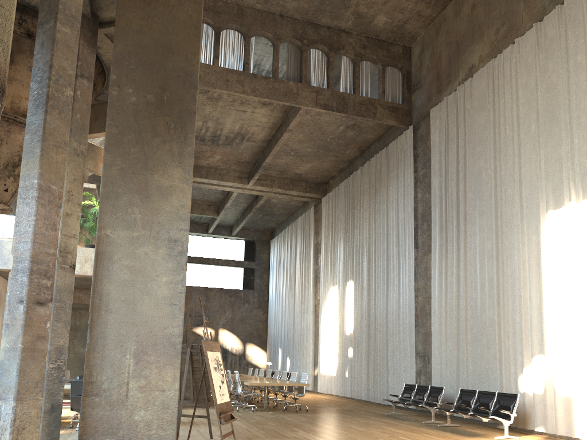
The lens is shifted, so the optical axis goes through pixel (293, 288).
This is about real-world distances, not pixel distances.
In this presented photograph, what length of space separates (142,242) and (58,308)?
172cm

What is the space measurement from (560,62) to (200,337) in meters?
23.5

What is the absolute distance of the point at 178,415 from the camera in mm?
7929

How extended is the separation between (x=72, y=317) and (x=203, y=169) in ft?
39.9

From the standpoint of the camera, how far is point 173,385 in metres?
6.10

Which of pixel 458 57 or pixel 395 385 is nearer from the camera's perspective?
pixel 458 57

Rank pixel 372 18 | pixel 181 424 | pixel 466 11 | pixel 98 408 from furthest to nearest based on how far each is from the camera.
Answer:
pixel 372 18
pixel 466 11
pixel 181 424
pixel 98 408

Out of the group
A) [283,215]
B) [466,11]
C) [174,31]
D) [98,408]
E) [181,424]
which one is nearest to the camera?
[98,408]

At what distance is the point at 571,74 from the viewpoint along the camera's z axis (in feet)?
32.4

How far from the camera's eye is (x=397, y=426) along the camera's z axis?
1082 cm

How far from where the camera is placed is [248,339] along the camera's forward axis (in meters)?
30.5

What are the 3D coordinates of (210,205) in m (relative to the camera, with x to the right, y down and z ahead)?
(-4.36, -4.36, 26.54)

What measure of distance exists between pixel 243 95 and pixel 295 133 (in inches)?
150

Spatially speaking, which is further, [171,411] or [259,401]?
[259,401]

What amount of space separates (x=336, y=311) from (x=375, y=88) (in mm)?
8607

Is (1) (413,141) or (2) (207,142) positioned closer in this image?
(1) (413,141)

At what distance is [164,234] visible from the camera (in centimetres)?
631

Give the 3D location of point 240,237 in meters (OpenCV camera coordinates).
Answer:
(-3.25, -3.10, 30.85)

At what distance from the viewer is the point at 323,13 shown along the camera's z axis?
14.9 m

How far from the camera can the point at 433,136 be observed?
14386 mm

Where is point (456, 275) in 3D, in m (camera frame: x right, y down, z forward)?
(4.15, -0.33, 12.83)

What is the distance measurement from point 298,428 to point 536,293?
555cm

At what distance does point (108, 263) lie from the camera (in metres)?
6.05
